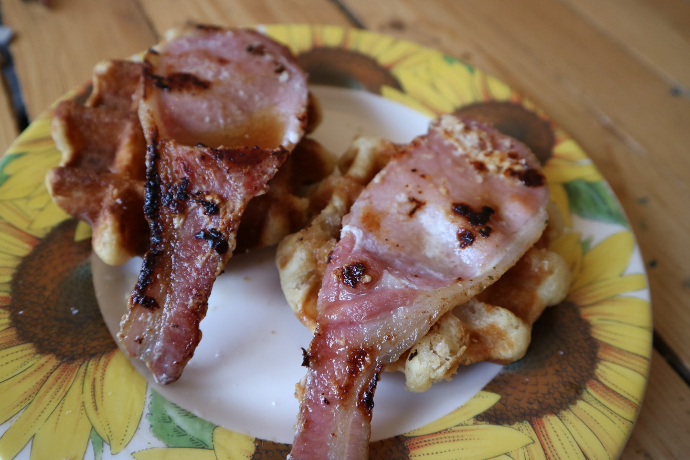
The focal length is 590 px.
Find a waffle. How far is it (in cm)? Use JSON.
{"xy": [456, 328], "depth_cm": 21.0}
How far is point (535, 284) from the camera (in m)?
0.23
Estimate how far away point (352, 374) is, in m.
0.20
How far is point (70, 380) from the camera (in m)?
0.20
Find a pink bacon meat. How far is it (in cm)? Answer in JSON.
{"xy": [204, 173], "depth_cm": 21.8}
